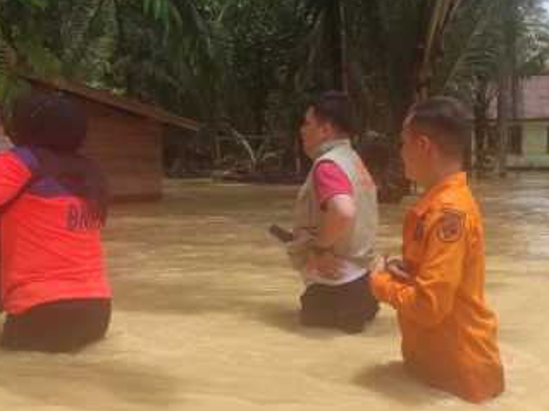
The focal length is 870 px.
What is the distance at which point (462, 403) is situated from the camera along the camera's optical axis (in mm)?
3269

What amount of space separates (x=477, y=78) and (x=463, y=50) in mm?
5485

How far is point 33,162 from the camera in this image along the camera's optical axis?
12.2ft

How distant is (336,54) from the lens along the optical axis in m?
14.5

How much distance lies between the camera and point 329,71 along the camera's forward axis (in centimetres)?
1524

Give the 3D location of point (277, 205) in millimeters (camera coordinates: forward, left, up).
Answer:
(14679, -63, -1)

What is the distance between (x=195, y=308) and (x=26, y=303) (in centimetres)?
165

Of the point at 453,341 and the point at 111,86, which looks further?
the point at 111,86

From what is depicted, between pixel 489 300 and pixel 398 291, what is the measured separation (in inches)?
105

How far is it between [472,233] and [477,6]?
14553 millimetres

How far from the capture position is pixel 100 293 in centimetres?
393

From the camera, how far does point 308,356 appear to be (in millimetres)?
4074

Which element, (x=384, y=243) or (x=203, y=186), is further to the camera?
(x=203, y=186)

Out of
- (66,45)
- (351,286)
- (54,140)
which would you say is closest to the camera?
(54,140)

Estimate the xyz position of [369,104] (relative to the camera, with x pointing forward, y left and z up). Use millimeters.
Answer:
(17255, -1881, 2011)

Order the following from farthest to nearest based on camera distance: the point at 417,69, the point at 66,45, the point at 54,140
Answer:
the point at 66,45 > the point at 417,69 > the point at 54,140

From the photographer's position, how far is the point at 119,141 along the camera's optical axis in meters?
15.1

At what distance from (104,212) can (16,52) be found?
19.9 ft

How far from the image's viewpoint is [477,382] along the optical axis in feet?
10.8

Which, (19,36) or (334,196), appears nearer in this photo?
(334,196)

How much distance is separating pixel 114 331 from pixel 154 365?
0.77 m

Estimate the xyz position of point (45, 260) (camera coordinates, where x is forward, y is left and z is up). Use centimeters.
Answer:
(377, 98, -24)

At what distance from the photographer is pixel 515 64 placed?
25.3 meters
